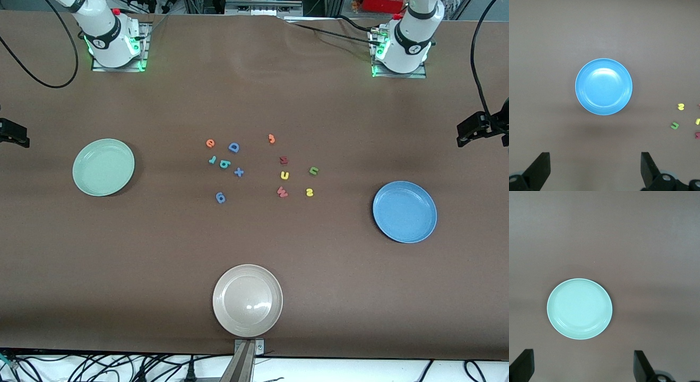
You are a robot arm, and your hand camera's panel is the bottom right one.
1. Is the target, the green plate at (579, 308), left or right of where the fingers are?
left
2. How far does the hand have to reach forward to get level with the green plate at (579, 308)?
About 37 cm.
